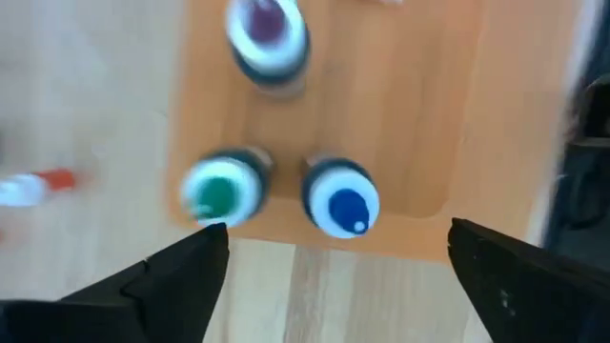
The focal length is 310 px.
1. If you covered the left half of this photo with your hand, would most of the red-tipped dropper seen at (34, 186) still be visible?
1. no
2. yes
1.
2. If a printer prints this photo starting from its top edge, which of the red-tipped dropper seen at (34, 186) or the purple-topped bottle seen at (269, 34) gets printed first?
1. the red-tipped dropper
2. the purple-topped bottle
2.
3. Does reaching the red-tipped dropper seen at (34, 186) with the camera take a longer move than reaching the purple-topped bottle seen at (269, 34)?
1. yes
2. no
1.
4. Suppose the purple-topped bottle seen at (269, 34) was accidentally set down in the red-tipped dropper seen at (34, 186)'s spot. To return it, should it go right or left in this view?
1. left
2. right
2.
